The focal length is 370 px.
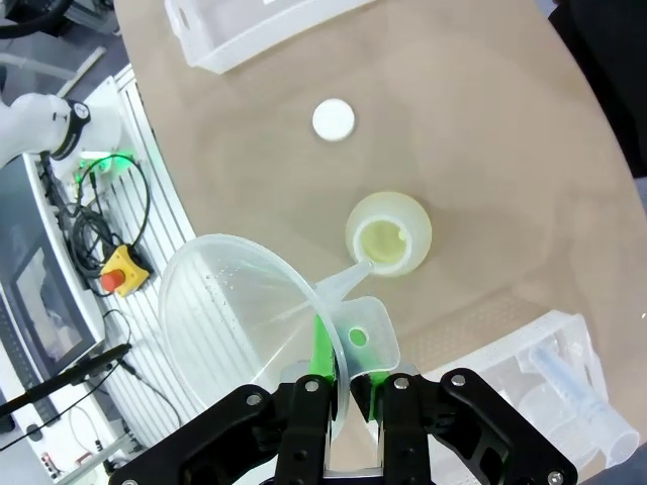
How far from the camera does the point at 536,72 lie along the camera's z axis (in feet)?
1.28

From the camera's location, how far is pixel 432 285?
446 millimetres

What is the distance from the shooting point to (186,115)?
495 millimetres

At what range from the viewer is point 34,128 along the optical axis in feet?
1.51

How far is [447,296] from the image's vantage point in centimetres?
44.4

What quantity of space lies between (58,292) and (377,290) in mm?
728

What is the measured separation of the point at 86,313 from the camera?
0.68 metres

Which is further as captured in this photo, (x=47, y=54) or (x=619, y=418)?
(x=47, y=54)

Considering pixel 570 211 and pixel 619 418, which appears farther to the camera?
pixel 570 211

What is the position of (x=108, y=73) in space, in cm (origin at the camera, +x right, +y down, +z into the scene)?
(-115.9, -94.0, 155.9)

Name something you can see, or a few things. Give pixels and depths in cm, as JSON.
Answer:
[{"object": "flask", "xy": [389, 233], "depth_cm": 45.3}, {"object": "funnel", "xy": [244, 314], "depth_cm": 16.6}]

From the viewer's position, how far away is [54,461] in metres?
0.82

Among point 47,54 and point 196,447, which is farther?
point 47,54

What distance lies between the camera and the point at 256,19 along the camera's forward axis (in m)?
0.46

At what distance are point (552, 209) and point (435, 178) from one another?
16.2 centimetres

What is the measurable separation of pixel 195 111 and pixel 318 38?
8.13 inches

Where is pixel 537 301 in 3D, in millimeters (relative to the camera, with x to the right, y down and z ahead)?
(277, 69, 419)

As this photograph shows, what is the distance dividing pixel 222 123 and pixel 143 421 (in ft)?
2.35
